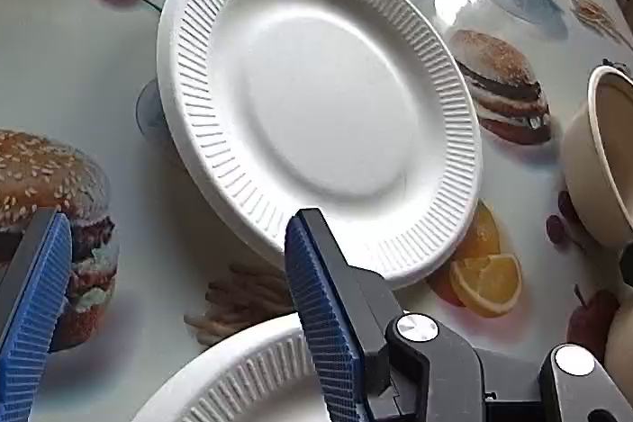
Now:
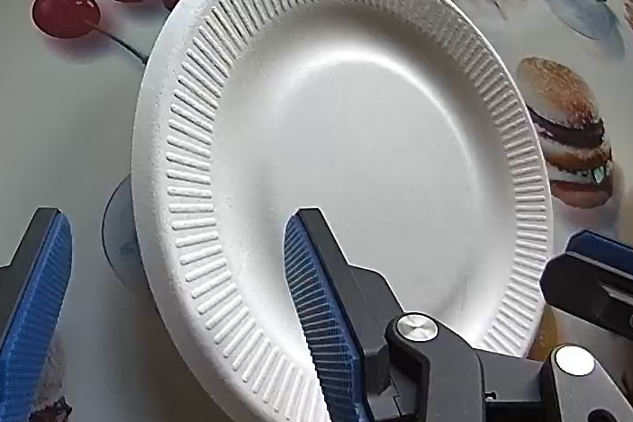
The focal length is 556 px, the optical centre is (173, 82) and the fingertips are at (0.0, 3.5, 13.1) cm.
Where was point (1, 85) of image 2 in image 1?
[66, 23]
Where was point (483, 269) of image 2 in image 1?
[419, 169]
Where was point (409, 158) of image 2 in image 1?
[354, 85]
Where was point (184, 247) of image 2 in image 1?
[196, 127]
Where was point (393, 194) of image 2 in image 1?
[342, 107]
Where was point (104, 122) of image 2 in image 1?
[137, 47]
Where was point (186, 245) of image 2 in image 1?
[198, 126]
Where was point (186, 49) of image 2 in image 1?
[186, 2]
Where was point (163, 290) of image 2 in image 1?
[183, 148]
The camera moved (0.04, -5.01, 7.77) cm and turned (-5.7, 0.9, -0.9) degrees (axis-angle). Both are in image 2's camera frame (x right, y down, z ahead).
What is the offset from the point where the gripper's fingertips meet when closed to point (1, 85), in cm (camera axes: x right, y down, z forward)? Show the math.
Match in image 1: (66, 23)
Lens distortion: small
With the camera's turn undone = (66, 23) rotated by (5.7, -0.9, 0.9) degrees = (57, -36)
Parallax in y = -36 - 85 = -121 px
Pixels from centre = -36 - 82 = -118 px
Depth = (focal length · move down - pixels from centre · move ahead) / parallax = (556 · (-5.01) - (-118) · 7.77) / (-121) = (-2785.56 - (-916.86)) / (-121) = -1868.7 / (-121) = 15.4 cm
Right of the camera ≈ -5.0 cm
Down from the camera ≈ 0.1 cm
Offset = (right, down, depth) - fingertips = (-5.0, 0.1, 15.4) - (0.0, 3.5, 13.1) = (-5.0, -3.4, 2.3) cm
Would the fingertips close on that exact spot? no
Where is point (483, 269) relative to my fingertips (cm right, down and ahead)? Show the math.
Match in image 1: (419, 169)
Lens distortion: too large to triangulate
Depth by eye ≈ 17.3 cm
Right of the camera ≈ 11.4 cm
Down from the camera ≈ 6.9 cm
Offset = (right, down, depth) - fingertips = (11.4, 6.9, 17.3) - (0.0, 3.5, 13.1) = (11.4, 3.4, 4.2) cm
Would the fingertips close on that exact spot? no
